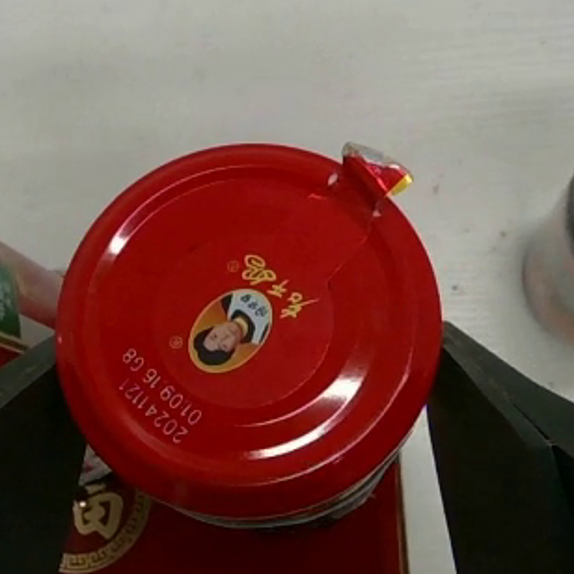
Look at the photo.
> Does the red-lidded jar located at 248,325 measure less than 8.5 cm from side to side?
yes
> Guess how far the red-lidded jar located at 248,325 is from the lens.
11.7 cm
